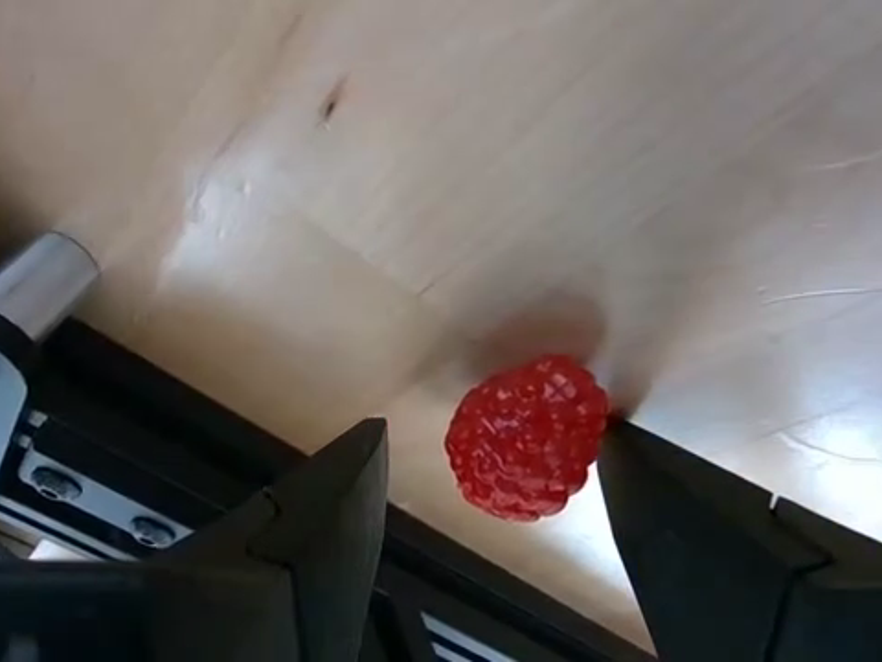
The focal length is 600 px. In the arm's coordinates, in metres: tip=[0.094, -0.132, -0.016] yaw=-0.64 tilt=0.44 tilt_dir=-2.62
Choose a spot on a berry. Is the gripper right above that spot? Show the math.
Berry: at (594, 427)
Where the gripper would land: (481, 440)
Offset right in the picture ≈ 0.018 m
Offset up in the picture ≈ 0.015 m
Picture right, in the arm's axes = (cos(yaw), sin(yaw)) = (cos(-0.64), sin(-0.64)) = (0.802, -0.597)
Picture up, in the arm's axes = (-sin(yaw), cos(yaw)) = (0.597, 0.802)
Move = offset right × picture right + offset up × picture up = 0.018 × (0.802, -0.597) + 0.015 × (0.597, 0.802) = (0.023, 0.001) m
New position = tip + move = (0.094, -0.132) + (0.023, 0.001) = (0.117, -0.131) m
Distance to move = √(0.023² + 0.001²) = 0.023 m
Lined up (within 0.02 m)? 0.023 ≥ 0.02, so no
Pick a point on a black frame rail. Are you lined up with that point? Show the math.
Black frame rail: at (182, 407)
Where the gripper would land: (481, 440)
Offset right in the picture ≈ -0.059 m
Offset up in the picture ≈ 0.000 m
Picture right, in the arm's axes = (cos(yaw), sin(yaw)) = (cos(-0.64), sin(-0.64)) = (0.802, -0.597)
Picture up, in the arm's axes = (-sin(yaw), cos(yaw)) = (0.597, 0.802)
Move = offset right × picture right + offset up × picture up = -0.059 × (0.802, -0.597) + 0.000 × (0.597, 0.802) = (-0.047, 0.035) m
New position = tip + move = (0.094, -0.132) + (-0.047, 0.035) = (0.047, -0.097) m
Distance to move = √((-0.047)² + 0.035²) = 0.059 m
Lined up (within 0.02 m)? 0.059 ≥ 0.02, so no
